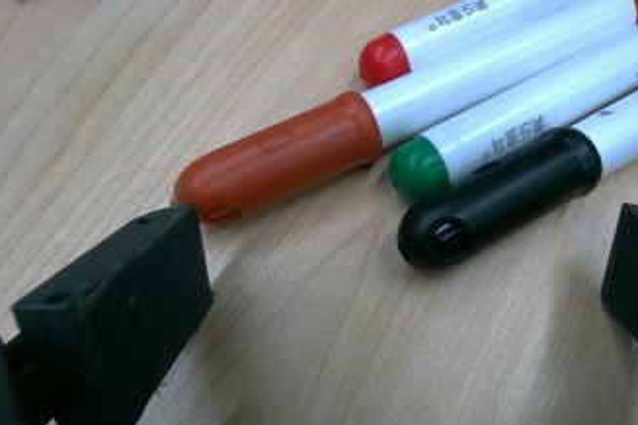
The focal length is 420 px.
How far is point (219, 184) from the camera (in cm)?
9.0
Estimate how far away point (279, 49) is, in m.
0.12
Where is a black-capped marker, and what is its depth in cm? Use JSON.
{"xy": [506, 192], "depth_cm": 8.8}
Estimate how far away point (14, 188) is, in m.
0.11
